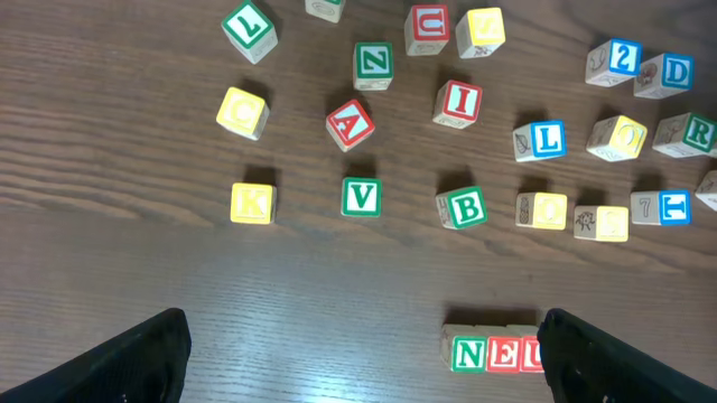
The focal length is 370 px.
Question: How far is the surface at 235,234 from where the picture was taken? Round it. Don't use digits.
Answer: Thirty-one centimetres.

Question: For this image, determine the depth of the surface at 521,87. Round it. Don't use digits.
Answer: Thirty-four centimetres.

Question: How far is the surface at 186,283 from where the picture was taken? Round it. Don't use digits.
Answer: Thirty-one centimetres.

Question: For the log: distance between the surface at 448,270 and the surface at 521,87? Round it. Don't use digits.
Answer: Eighteen centimetres.

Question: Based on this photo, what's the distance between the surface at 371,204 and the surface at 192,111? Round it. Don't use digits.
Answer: Seventeen centimetres.

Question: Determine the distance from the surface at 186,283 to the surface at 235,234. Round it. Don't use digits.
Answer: Six centimetres.

